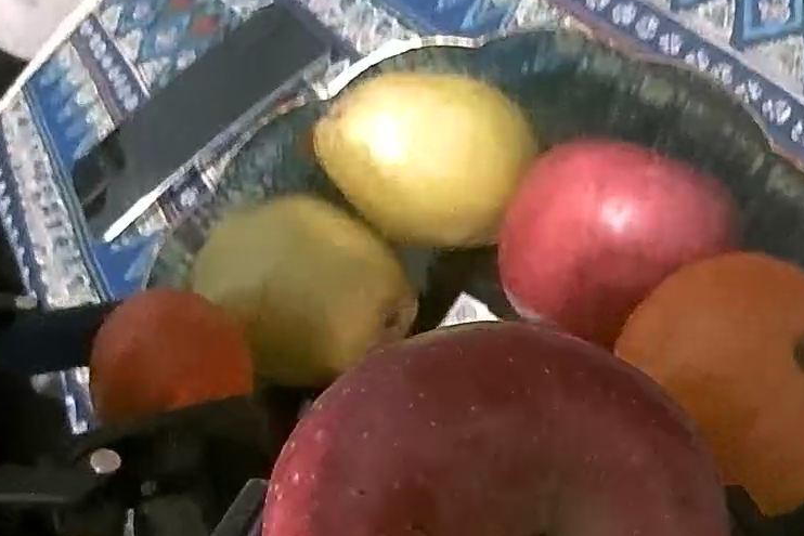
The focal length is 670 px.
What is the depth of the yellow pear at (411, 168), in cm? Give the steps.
Actual size ≈ 5.8 cm
Endpoints: (379, 232), (459, 75)
Size in the image = √((459 − 379)² + (232 − 75)²) = 176 px
Depth = focal length × actual size / size in the image = 670 × 5.8 / 176 = 22.1 cm
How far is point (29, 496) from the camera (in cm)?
10.4
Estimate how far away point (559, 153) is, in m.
0.19
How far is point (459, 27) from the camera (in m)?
0.30
